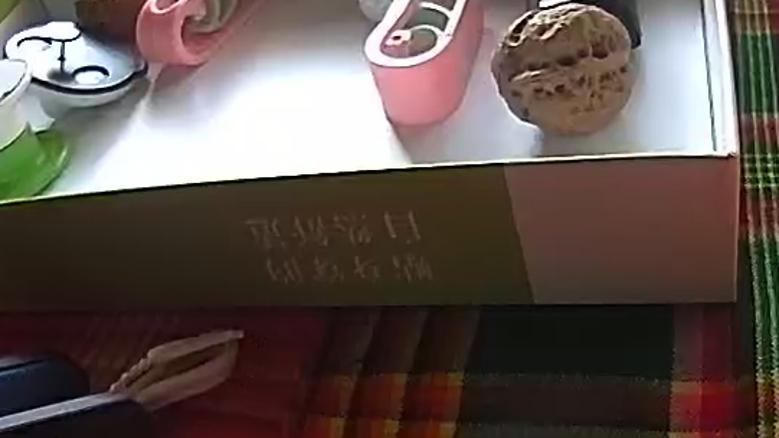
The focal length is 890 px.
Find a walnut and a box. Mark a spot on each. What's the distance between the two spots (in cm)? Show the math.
Walnut: at (562, 62), depth ≈ 17.8 cm
Box: at (251, 180), depth ≈ 14.9 cm
Offset across the image ≈ 6.4 cm
Depth offset = 17.8 − 14.9 = 2.9 cm
Distance = √(offset across the image² + depth offset²) = √(6.4² + 2.9²) = 7.0 cm
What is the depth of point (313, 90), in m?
0.229
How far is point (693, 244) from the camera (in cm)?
14.7
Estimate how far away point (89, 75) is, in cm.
23.9
